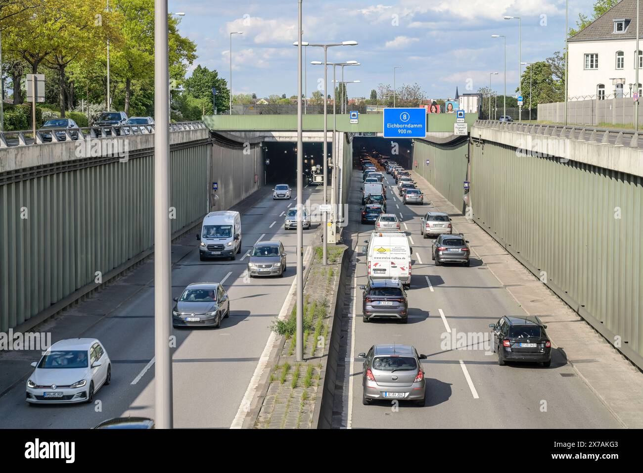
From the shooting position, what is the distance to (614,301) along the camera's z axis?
87.9 feet

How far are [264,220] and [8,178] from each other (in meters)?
39.3

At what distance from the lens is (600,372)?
24.3m

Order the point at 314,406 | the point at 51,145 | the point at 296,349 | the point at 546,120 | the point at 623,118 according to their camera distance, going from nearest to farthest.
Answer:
1. the point at 314,406
2. the point at 296,349
3. the point at 51,145
4. the point at 623,118
5. the point at 546,120

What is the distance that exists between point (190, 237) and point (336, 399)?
34.9 m

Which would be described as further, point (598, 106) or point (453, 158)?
point (453, 158)

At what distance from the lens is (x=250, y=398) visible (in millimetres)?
20719

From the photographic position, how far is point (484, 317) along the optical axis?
1259 inches

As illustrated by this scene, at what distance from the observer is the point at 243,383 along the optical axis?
22250 mm

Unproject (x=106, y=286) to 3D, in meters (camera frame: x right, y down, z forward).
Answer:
(-10.00, 2.31, 37.19)

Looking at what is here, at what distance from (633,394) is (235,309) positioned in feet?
53.7

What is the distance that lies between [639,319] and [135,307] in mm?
19726

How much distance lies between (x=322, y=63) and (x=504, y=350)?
22.7 m

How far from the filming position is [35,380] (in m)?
20.4

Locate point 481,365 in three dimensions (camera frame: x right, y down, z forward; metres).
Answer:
(5.05, 4.09, 25.34)

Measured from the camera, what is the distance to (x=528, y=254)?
43125mm

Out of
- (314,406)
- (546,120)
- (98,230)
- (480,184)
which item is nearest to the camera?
(314,406)

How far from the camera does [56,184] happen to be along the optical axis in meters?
31.4

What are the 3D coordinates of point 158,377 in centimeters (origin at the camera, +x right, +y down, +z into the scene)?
(-171, 148, 839)

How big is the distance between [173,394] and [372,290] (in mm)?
11733

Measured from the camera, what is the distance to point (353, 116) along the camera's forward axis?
6066 centimetres

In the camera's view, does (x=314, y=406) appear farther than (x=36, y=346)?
No
